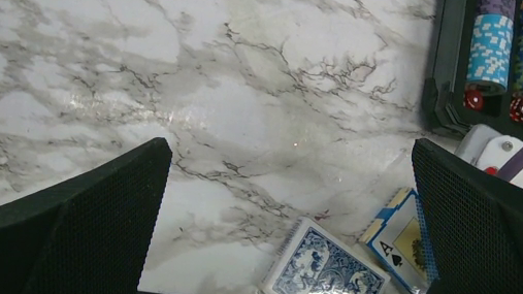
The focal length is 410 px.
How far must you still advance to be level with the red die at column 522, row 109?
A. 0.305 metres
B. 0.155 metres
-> B
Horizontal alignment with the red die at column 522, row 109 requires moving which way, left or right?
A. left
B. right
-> B
